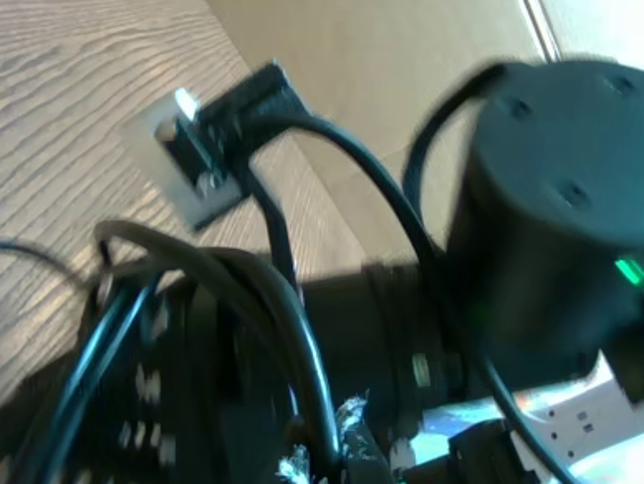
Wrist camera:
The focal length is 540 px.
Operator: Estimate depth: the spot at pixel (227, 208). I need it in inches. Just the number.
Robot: 6.7
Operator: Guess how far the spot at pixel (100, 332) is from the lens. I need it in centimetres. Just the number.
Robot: 14.6
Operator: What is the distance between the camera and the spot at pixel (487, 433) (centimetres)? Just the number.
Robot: 46.7
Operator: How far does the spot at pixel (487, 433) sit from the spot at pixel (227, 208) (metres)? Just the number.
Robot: 0.389
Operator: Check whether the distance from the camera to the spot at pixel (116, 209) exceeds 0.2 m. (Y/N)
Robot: Y.
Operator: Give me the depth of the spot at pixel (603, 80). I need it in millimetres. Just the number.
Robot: 134
